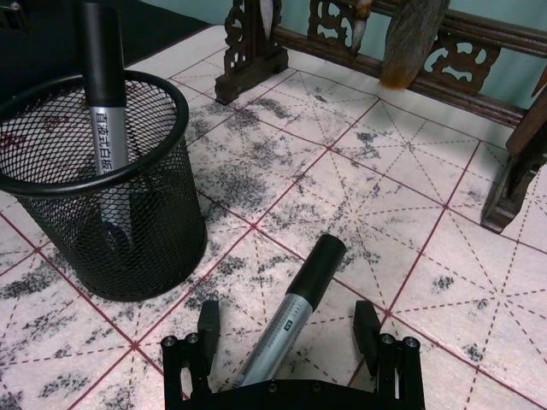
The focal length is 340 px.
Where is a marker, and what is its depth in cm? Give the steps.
Pixel: (304, 294)
Endpoints: (279, 308), (304, 323)
Size in the image = sqrt((304 - 279)^2 + (323 - 308)^2) = 29 px
True size ≈ 1.5 cm
Distance from the camera = focal length * true size / size in the image = 340 * 1.5 / 29 = 17.6 cm
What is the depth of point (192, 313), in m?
0.19
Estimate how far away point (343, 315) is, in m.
0.19
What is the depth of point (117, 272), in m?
0.17
